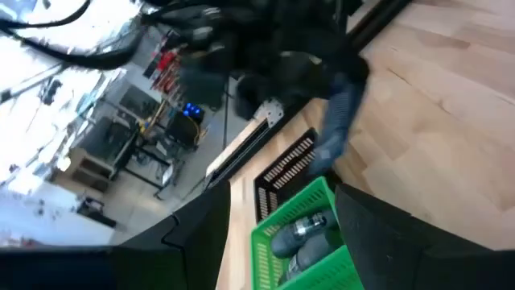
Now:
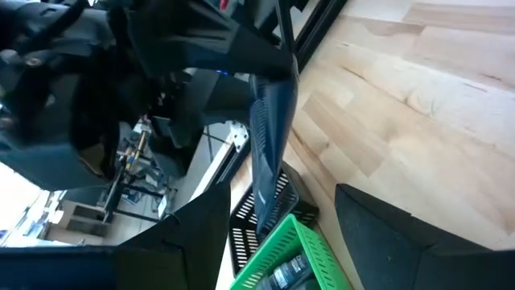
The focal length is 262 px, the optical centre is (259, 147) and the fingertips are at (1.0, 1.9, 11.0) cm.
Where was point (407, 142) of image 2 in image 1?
[433, 136]
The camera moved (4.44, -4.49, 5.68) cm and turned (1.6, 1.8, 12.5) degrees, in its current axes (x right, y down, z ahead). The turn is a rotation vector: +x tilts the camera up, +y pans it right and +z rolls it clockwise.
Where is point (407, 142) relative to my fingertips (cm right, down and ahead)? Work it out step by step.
In image 1: (433, 136)
Lens distortion: small
Without the rotation = (433, 136) rotated by (-1.6, -1.8, -12.5) degrees = (415, 108)
Parallax in y = 108 - 142 = -34 px
Pixels from centre = 108 - 147 = -39 px
Depth = (focal length · move down - pixels from centre · move ahead) / parallax = (262 · (-4.49) - (-39) · 5.68) / (-34) = (-1176.38 - (-221.52)) / (-34) = -954.86 / (-34) = 28.1 cm
Right of the camera ≈ 16.0 cm
Down from the camera ≈ -0.6 cm
From the fingertips = (right, down, depth) - fingertips = (16.0, -0.6, 28.1) - (1.0, 1.9, 11.0) = (15.0, -2.5, 17.1) cm
Between the fingers? no
